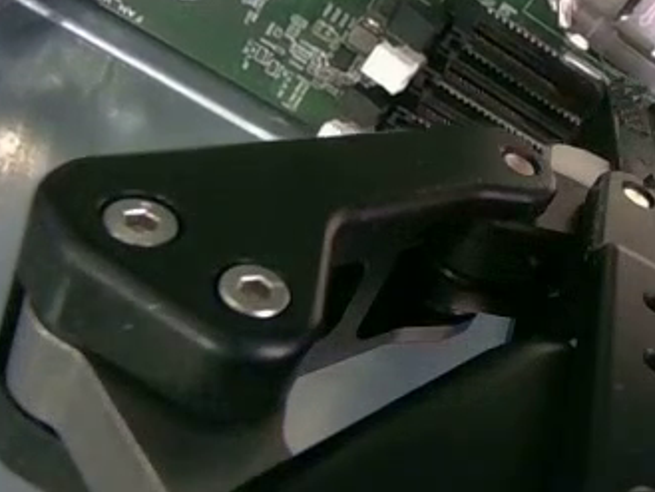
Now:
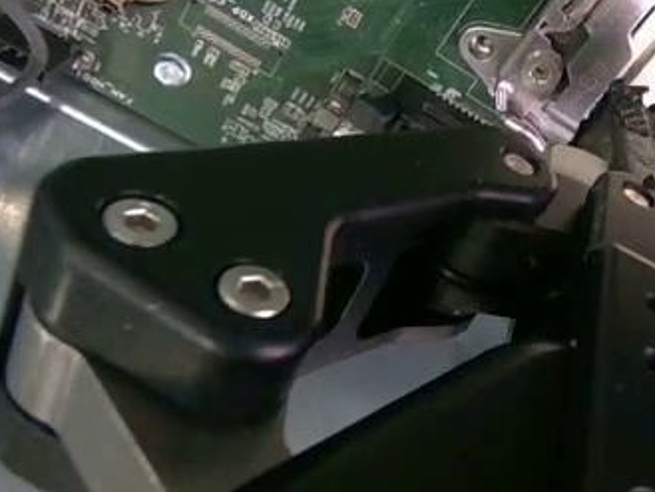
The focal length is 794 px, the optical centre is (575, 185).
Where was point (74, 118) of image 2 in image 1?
[76, 35]
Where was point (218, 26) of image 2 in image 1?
out of view
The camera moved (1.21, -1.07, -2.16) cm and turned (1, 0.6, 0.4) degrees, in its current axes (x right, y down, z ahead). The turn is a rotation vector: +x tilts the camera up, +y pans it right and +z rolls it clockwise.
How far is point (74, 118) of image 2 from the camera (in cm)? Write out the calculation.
Match in image 1: (76, 35)
Lens distortion: too large to triangulate
Depth by eye ≈ 17.2 cm
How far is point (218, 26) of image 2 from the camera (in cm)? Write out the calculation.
Match in image 1: out of view, so can't triangulate
Depth by eye ≈ 16.8 cm
